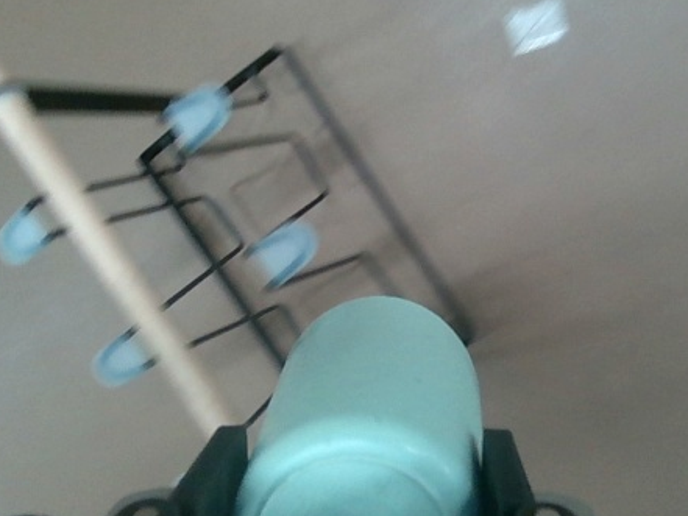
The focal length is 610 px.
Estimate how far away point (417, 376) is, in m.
0.163
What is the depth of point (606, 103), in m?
0.354
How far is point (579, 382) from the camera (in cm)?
39.1
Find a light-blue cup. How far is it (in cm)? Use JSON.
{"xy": [361, 504], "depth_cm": 13.1}
